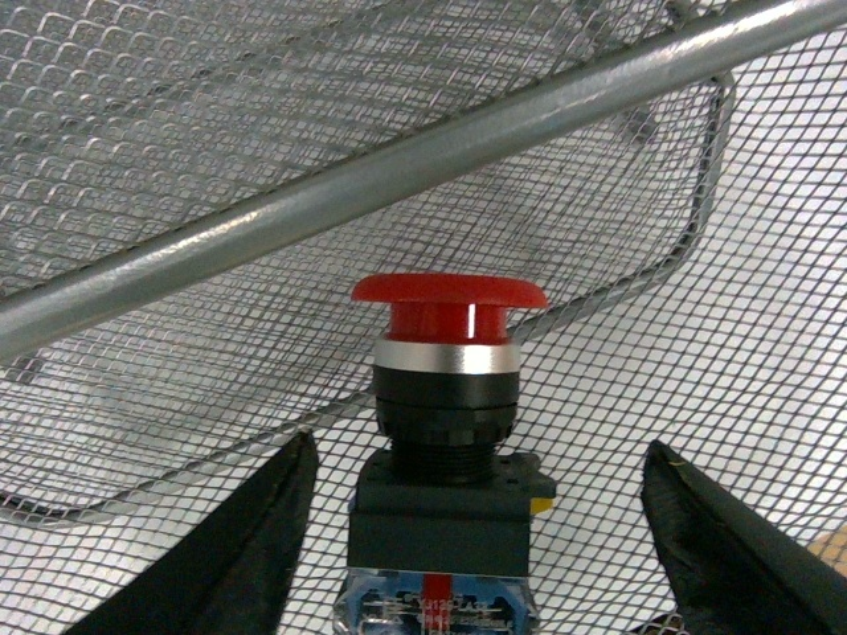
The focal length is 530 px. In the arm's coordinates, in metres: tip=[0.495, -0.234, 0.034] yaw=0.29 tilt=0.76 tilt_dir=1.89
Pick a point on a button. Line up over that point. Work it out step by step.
Button: at (449, 398)
Where the gripper would land: (469, 436)
Gap right in the picture ~ -0.003 m
Gap up in the picture ~ 0.006 m
Picture right, in the arm's axes = (cos(yaw), sin(yaw)) = (cos(0.29), sin(0.29)) = (0.958, 0.286)
Picture up, in the arm's axes = (-sin(yaw), cos(yaw)) = (-0.286, 0.958)
Move = gap right * picture right + gap up * picture up = -0.003 * (0.958, 0.286) + 0.006 * (-0.286, 0.958) = (-0.005, 0.005) m
Goal = tip + move = (0.495, -0.234) + (-0.005, 0.005) = (0.490, -0.229) m
Distance to move = sqrt((-0.005)**2 + 0.005**2) = 0.007 m
Already lined up (within 0.02 m)? 0.007 < 0.02, so yes
